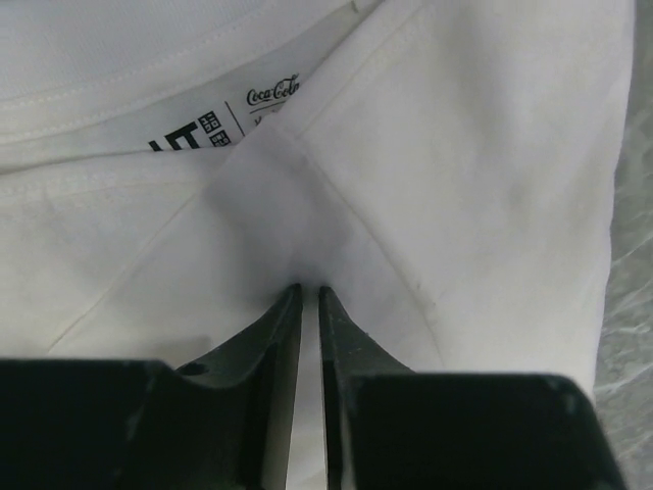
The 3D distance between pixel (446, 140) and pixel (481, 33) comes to 3.3 centimetres.
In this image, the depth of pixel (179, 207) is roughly 12.0 centimetres.
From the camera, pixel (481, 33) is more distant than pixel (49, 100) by 2.1 centimetres.
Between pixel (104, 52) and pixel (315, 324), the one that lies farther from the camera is pixel (315, 324).
